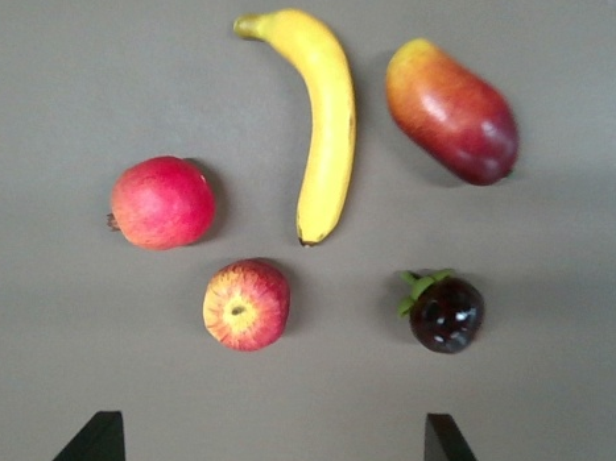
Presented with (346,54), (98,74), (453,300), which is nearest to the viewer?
(453,300)

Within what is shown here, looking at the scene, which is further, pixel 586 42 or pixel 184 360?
pixel 184 360

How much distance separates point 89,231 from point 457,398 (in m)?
0.363

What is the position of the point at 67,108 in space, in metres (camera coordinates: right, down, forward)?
(-0.212, -0.108, 0.452)

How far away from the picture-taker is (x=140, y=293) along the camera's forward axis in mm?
468

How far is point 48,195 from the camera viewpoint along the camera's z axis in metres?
0.466

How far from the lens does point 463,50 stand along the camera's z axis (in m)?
0.406

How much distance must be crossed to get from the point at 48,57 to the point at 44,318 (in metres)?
0.240

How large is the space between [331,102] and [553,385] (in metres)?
0.302

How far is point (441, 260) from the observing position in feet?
1.409

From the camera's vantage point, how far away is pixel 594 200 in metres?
0.408

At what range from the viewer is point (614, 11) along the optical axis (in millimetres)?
389

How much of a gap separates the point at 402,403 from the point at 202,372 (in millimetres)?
185

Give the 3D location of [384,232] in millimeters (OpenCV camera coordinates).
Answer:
(64, 2, 433)

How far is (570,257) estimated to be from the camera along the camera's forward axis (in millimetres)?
416

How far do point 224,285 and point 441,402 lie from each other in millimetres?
219

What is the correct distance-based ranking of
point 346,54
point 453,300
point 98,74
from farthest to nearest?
point 98,74 → point 346,54 → point 453,300

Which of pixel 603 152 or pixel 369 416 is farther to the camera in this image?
pixel 369 416

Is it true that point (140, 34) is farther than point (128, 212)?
Yes

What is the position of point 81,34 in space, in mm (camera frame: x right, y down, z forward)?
(-195, -168, 442)

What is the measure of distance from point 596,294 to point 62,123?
48.1 cm

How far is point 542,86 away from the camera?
0.402m

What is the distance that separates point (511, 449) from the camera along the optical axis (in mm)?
444
